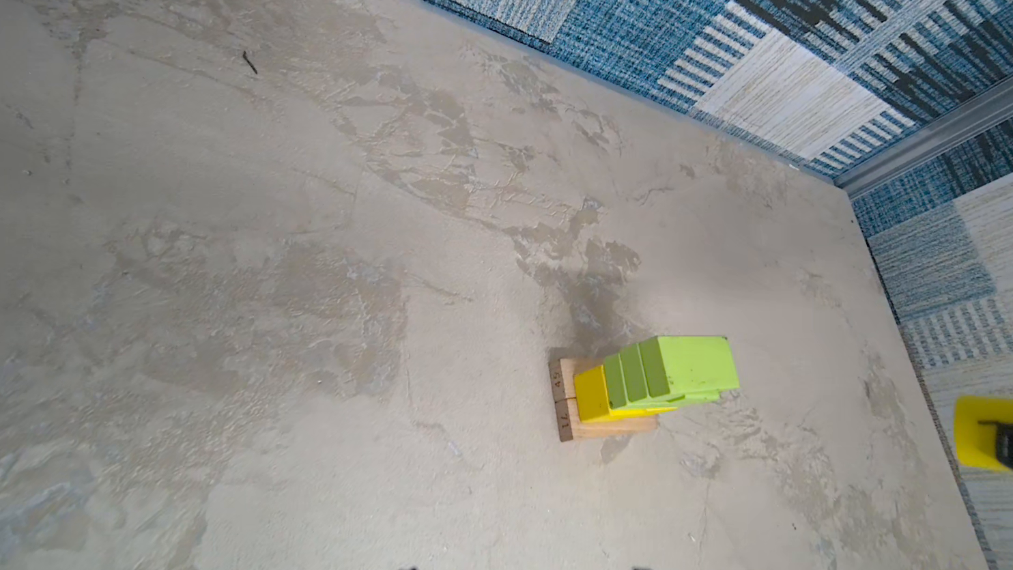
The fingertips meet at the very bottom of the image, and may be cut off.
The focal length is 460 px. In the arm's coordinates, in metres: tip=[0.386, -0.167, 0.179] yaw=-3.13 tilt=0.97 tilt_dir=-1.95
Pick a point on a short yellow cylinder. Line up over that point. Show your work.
Short yellow cylinder: pixel (973, 439)
Spot straight below the gripper: (358, 526)
Gap right in the image ≈ 0.221 m
Gap up in the image ≈ 0.031 m
Image right, in the arm's axes = (cos(yaw), sin(yaw)) = (cos(-3.13), sin(-3.13)) = (-1.000, -0.012)
Image up, in the arm's axes = (-sin(yaw), cos(yaw)) = (0.012, -1.000)
Move = gap right * image right + gap up * image up = 0.221 * (-1.000, -0.012) + 0.031 * (0.012, -1.000) = (-0.221, -0.034) m
Goal = tip + move = (0.386, -0.167) + (-0.221, -0.034) = (0.165, -0.201) m
Distance to move = sqrt((-0.221)^2 + (-0.034)^2) = 0.224 m
Already lined up (within 0.02 m)? 0.224 >= 0.02, so no
